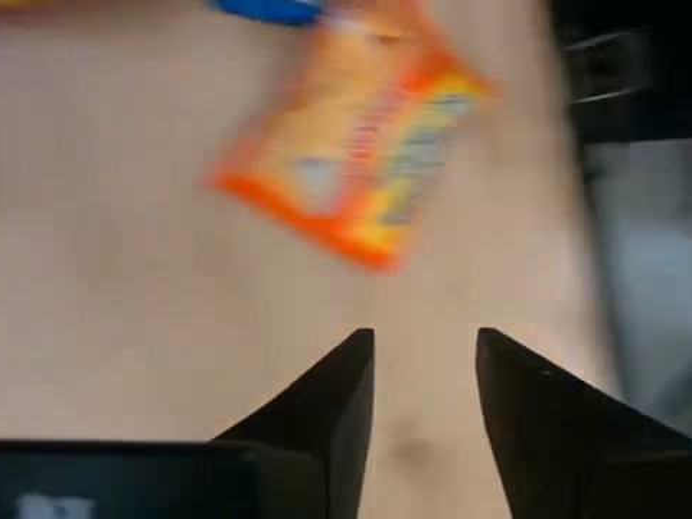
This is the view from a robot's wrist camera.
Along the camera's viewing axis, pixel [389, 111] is 27.4 cm out.
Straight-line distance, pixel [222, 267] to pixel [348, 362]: 20.7 cm.
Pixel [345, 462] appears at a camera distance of 6.8 cm.
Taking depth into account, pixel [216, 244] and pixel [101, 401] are 10.4 cm apart.
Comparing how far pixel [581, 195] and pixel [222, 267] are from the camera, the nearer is pixel [222, 267].
